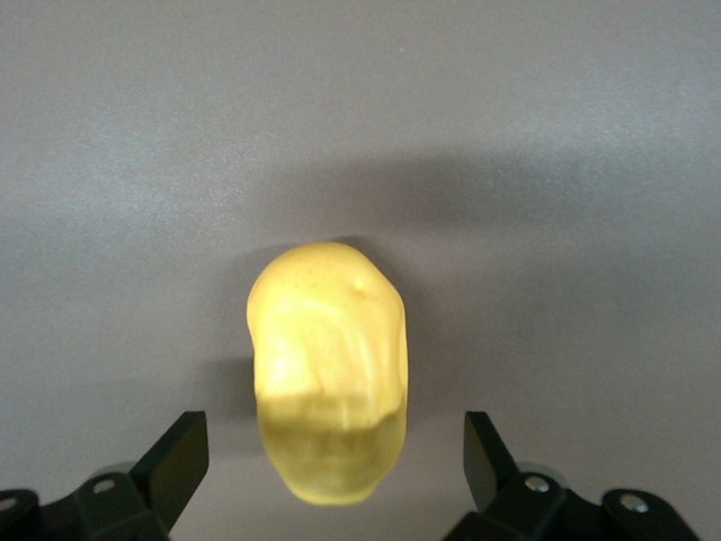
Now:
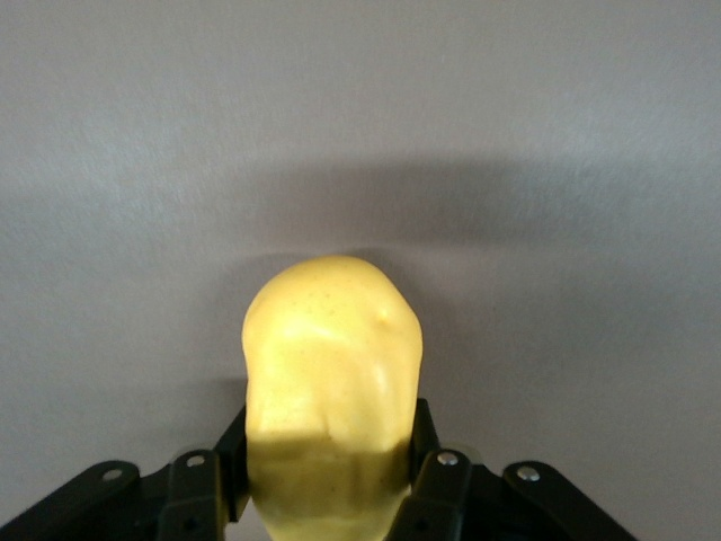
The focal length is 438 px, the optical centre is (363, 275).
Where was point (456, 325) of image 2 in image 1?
[436, 306]
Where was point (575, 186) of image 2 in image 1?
[543, 173]
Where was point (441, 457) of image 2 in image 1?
on the gripper
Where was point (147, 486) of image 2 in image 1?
on the gripper
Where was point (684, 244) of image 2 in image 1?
[650, 224]
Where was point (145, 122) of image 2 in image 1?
[144, 126]
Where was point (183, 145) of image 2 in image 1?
[179, 146]
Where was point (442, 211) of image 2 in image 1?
[419, 199]
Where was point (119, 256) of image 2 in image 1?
[125, 249]
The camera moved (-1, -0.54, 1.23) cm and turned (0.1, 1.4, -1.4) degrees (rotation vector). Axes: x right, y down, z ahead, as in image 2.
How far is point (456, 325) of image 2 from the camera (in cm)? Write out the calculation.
Same point in image 1: (436, 306)
Lens distortion: small
Without the rotation = (436, 306) rotated by (-0.1, -1.4, 1.4) degrees = (424, 308)
Parallax in x = 424 - 456 = -32 px
Pixels from centre = 424 - 363 = 61 px
Depth = (focal length * move right - pixels from centre * move ahead) / parallax = (438 * (-1) - 61 * 1.23) / (-32) = (-438 - 75.03) / (-32) = -513.03 / (-32) = 16.0 cm
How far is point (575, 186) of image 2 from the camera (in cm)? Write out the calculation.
Same point in image 1: (543, 173)
Lens distortion: small
Without the rotation = (543, 173) rotated by (-0.1, -1.4, 1.4) degrees = (533, 179)
Parallax in x = 533 - 575 = -42 px
Pixels from centre = 533 - 363 = 170 px
Depth = (focal length * move right - pixels from centre * move ahead) / parallax = (438 * (-1) - 170 * 1.23) / (-42) = (-438 - 209.1) / (-42) = -647.1 / (-42) = 15.4 cm
